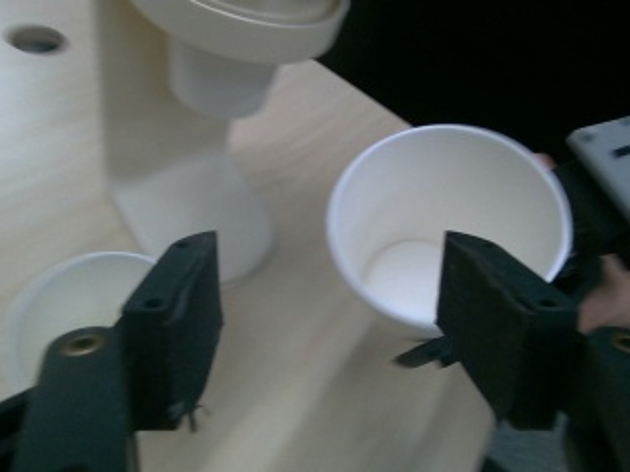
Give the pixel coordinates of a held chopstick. not visible
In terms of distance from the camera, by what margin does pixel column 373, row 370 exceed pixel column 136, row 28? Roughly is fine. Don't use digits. five centimetres
